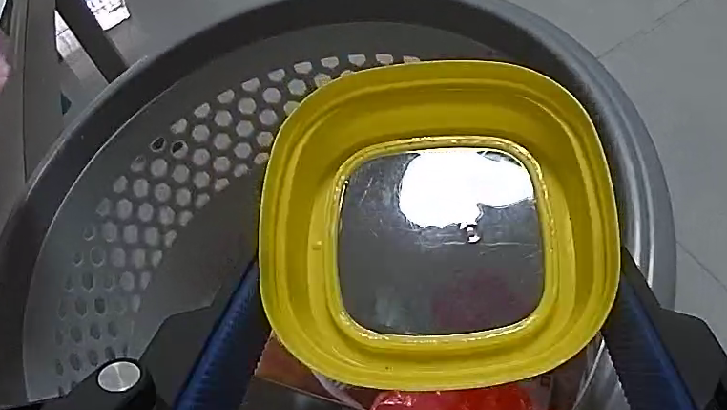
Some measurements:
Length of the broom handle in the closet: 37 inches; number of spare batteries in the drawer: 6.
[request] Before the grasp: does the yellow lid at [436, 219] fit within a 30 millimetres grip aperture? Answer yes or no.
[reply] no
[request] Looking at this photo, what's the depth of the yellow lid at [436, 219], in mm?
[reply] 118 millimetres
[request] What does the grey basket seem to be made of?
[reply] Plastic
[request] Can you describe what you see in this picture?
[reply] My gripper is holding a yellow, rounded-square lid or container with a clear center above a grey basket with holes in its side, which has something red in it.
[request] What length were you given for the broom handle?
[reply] 37 inches
